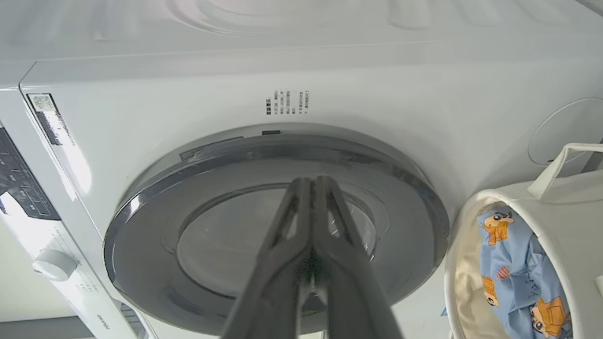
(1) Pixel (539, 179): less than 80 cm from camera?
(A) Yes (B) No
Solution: A
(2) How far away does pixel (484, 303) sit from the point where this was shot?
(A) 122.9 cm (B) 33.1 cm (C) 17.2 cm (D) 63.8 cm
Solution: D
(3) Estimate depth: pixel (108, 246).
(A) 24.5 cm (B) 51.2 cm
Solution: B
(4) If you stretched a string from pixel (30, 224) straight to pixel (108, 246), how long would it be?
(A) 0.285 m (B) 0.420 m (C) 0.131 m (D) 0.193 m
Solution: C
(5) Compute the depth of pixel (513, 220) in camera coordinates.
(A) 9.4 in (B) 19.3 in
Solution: B
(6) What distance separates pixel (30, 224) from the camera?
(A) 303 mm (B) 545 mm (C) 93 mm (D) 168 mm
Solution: B
